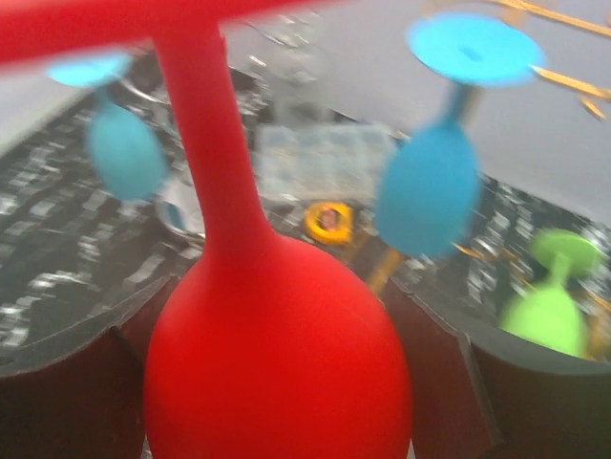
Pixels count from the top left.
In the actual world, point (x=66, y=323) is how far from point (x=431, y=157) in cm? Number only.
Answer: 45.7
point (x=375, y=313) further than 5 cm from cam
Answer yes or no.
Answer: yes
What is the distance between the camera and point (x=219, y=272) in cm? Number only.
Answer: 9.8
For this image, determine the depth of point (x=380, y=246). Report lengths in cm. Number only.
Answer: 57.6
